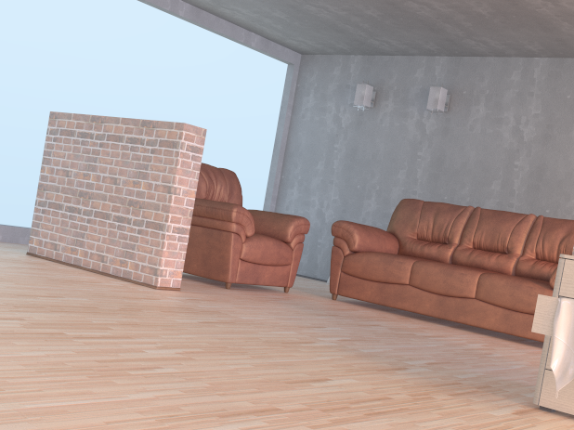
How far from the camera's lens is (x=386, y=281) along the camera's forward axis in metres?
6.36

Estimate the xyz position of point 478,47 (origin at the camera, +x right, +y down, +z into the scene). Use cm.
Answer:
(179, -155, 771)

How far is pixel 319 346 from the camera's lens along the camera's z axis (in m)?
3.85

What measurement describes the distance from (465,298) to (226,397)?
149 inches

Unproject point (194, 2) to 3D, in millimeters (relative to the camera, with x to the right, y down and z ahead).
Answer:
(-874, -2014, 7969)

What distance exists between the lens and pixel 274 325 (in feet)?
14.4

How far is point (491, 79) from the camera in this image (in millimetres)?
7937

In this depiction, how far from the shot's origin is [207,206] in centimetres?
609

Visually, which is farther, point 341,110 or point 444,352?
point 341,110

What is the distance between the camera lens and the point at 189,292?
536 cm

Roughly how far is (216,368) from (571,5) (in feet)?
14.5

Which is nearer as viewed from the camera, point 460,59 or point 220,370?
point 220,370

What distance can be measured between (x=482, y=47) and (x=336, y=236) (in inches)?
95.7

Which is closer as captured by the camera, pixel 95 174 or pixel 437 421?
pixel 437 421

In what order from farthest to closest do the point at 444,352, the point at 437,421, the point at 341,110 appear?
1. the point at 341,110
2. the point at 444,352
3. the point at 437,421

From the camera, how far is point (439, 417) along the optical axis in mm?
2679

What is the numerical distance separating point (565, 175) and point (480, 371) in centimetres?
391

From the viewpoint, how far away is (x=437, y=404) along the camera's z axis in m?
2.90

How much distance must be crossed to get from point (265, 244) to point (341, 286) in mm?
796

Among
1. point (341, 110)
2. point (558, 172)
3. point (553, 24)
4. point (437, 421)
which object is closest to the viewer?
point (437, 421)

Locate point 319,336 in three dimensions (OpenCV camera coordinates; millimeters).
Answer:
(165, 628, 4223)

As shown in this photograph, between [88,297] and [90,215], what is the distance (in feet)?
5.02

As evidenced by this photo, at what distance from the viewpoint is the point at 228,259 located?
19.7 feet
